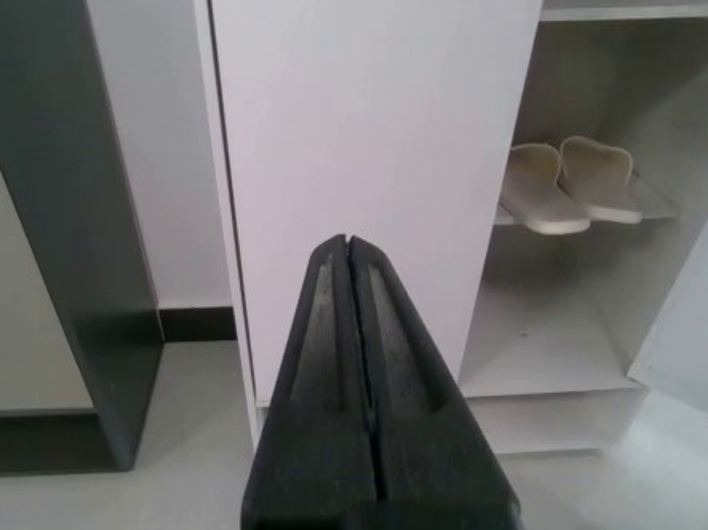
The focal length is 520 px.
I'd like the distance from the camera to the spot at (163,163). Tell me briefly. Approximately 27.7 inches.
I'd like the distance from the camera to the spot at (293,154). Tell me briefly. Approximately 17.4 inches.
I'd like the distance from the camera to the spot at (670,372). Tell me briefly. Approximately 25.3 inches.
I'd like the distance from the camera to the spot at (202,526). Tell me briefly. Approximately 25.4 inches.
I'd like the distance from the camera to the spot at (456,39). Tell me briefly. Approximately 16.0 inches.
I'd like the distance from the camera to the spot at (106,189). Tell me briefly. Approximately 24.7 inches.
what is distance of the spot at (548,441) to the camera
Tell me briefly. Depth: 29.0 inches.
